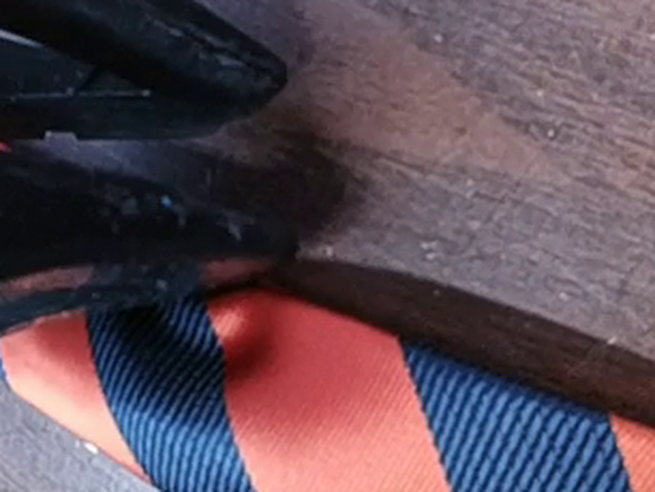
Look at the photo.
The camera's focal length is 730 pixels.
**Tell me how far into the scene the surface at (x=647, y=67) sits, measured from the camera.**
I'd say 8.1 cm.

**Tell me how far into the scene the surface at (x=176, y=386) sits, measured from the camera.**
I'd say 9.2 cm.

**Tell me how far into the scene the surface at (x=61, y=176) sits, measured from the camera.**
I'd say 6.5 cm.

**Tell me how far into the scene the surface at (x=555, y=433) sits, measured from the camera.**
I'd say 7.4 cm.

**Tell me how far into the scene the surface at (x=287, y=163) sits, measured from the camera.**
I'd say 10.3 cm.

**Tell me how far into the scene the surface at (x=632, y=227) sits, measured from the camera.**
I'd say 8.1 cm.

